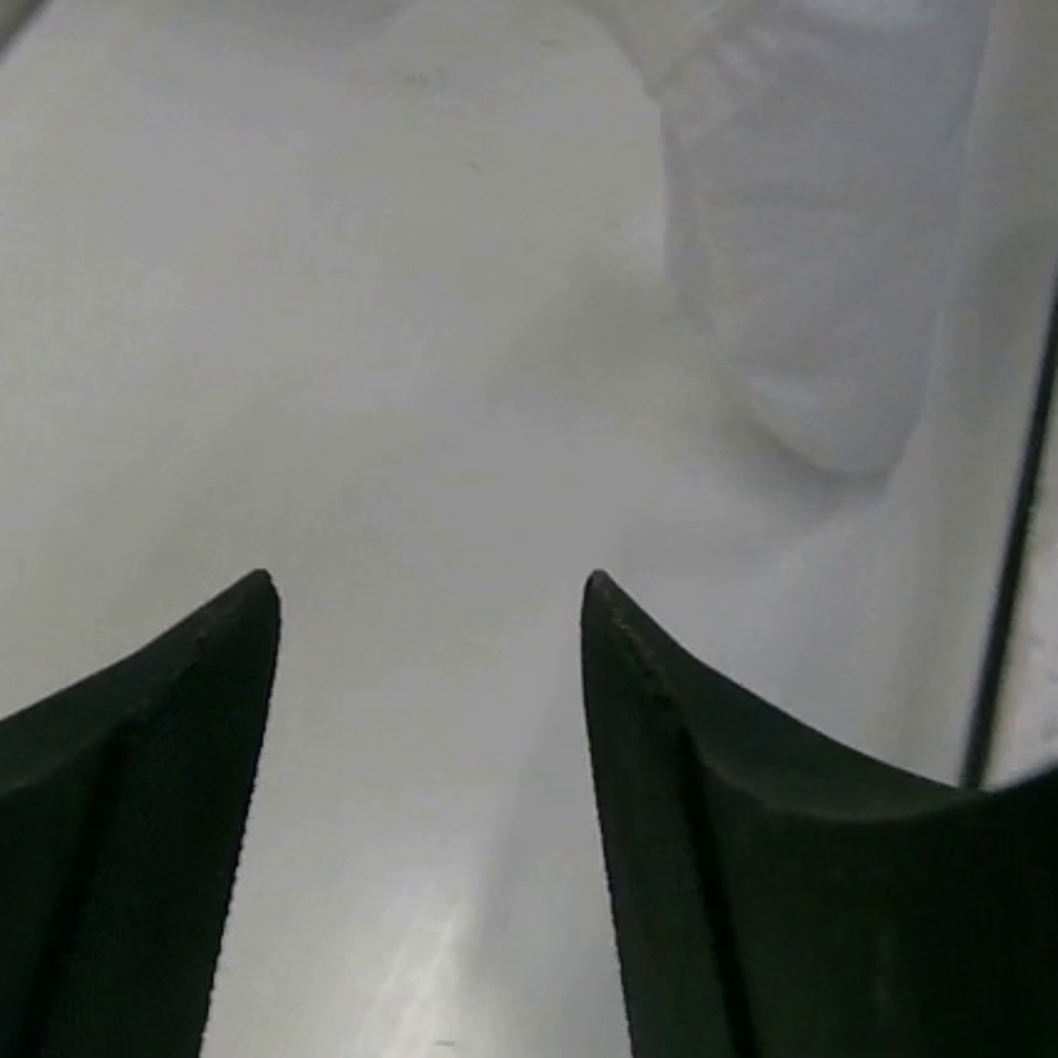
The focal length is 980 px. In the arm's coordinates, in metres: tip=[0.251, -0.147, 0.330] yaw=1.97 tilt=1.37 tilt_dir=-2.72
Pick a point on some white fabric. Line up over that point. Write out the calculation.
White fabric: at (795, 16)
Going straight down, the gripper lands at: (517, 849)
Offset right in the image ≈ 0.094 m
Offset up in the image ≈ 0.189 m
Image right, in the arm's axes = (cos(yaw), sin(yaw)) = (cos(1.97), sin(1.97)) = (-0.389, 0.921)
Image up, in the arm's axes = (-sin(yaw), cos(yaw)) = (-0.921, -0.389)
Move = offset right * image right + offset up * image up = 0.094 * (-0.389, 0.921) + 0.189 * (-0.921, -0.389) = (-0.211, 0.013) m
Target = tip + move = (0.251, -0.147) + (-0.211, 0.013) = (0.040, -0.134) m
Distance to move = sqrt((-0.211)^2 + 0.013^2) = 0.211 m
Already lined up (within 0.02 m)? 0.211 >= 0.02, so no
